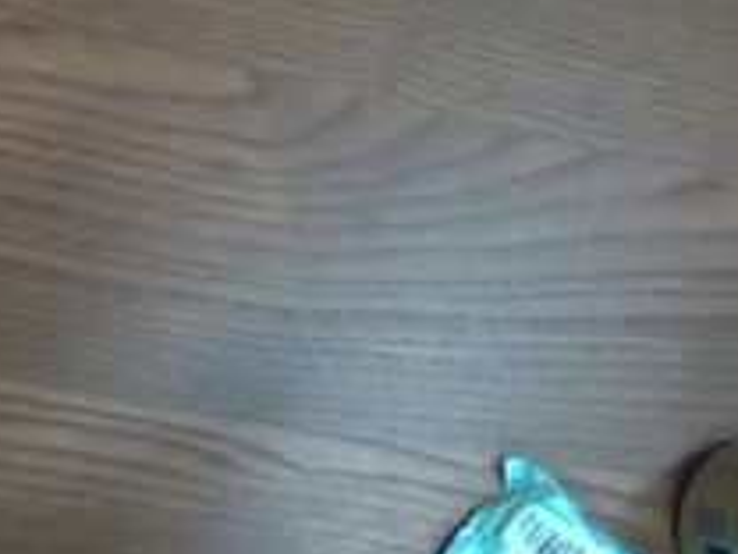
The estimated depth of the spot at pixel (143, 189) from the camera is 40 centimetres.
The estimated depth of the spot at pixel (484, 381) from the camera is 42 centimetres.
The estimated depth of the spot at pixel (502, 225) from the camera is 43 centimetres.
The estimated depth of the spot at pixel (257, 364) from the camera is 40 centimetres.
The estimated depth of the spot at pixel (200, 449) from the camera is 40 centimetres.
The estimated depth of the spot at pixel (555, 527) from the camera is 39 centimetres.
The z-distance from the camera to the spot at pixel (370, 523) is 40 centimetres.
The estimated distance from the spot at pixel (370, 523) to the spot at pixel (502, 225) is 12 centimetres.
